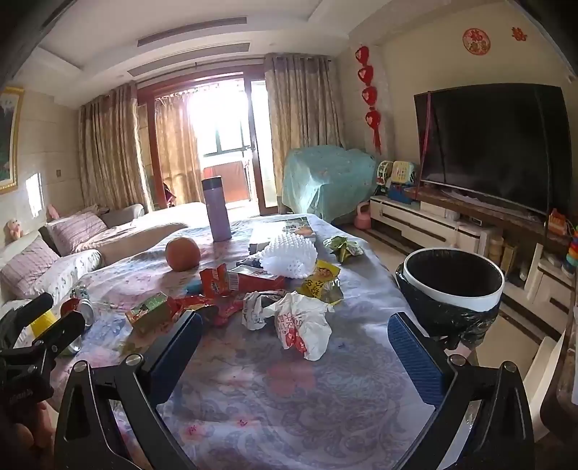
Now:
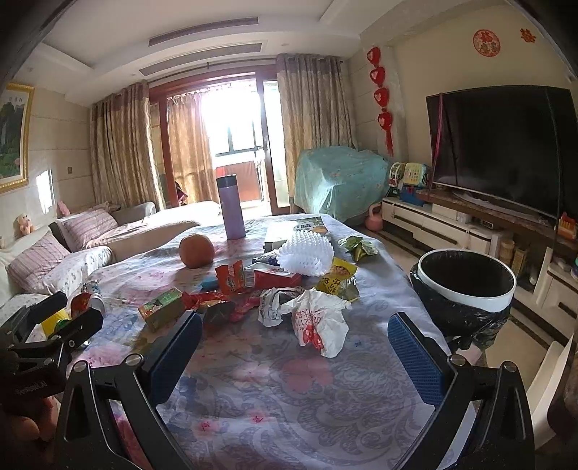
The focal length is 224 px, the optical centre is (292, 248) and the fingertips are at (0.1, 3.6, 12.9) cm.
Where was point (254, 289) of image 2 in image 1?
[238, 292]
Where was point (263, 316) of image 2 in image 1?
[247, 320]
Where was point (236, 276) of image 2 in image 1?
[220, 280]
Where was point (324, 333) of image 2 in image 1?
[307, 336]
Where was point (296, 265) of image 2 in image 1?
[279, 267]
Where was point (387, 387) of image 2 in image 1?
[371, 389]
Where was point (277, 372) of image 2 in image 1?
[261, 376]
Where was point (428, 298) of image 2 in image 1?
[413, 299]
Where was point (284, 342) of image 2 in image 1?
[267, 346]
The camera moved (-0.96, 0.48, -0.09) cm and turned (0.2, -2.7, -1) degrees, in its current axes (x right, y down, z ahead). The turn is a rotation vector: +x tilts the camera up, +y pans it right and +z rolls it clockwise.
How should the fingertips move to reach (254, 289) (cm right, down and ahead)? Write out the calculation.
Same point in image 1: (238, 292)
Lens distortion: small
Without the rotation = (238, 292) rotated by (-0.2, 2.7, 1) degrees = (248, 292)
Shift in x = 248 - 254 = -6 px, too small to triangulate
Depth by eye ≈ 33.3 cm
Right of the camera ≈ -5.9 cm
Down from the camera ≈ 6.2 cm
Offset = (right, down, depth) - fingertips = (-5.9, 6.2, 33.3) - (0.1, 3.6, 12.9) = (-6.0, 2.6, 20.4) cm
Between the fingers? no
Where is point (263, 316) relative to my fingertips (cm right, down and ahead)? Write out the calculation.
Same point in image 1: (247, 320)
Lens distortion: small
Without the rotation = (247, 320) rotated by (-0.2, 2.7, 1) degrees = (257, 320)
Shift in x = 257 - 263 = -6 px, too small to triangulate
Depth by eye ≈ 26.7 cm
Right of the camera ≈ -3.6 cm
Down from the camera ≈ 8.4 cm
Offset = (right, down, depth) - fingertips = (-3.6, 8.4, 26.7) - (0.1, 3.6, 12.9) = (-3.7, 4.8, 13.8) cm
Between the fingers? no
